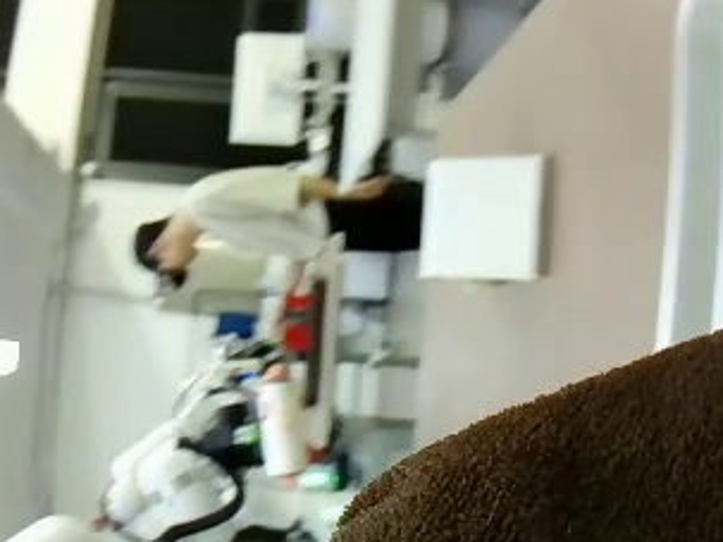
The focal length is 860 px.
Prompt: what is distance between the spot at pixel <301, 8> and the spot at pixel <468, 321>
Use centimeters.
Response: Around 491.7cm.

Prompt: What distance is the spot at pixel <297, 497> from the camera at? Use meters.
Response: Somewhere near 2.418m.

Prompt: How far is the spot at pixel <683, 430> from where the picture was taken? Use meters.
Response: The spot at pixel <683, 430> sits about 0.123m away.

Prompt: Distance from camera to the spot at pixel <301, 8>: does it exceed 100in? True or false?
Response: True.

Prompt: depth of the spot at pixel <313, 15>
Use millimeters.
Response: Estimated at 5322mm.

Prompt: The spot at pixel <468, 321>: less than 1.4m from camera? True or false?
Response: True.

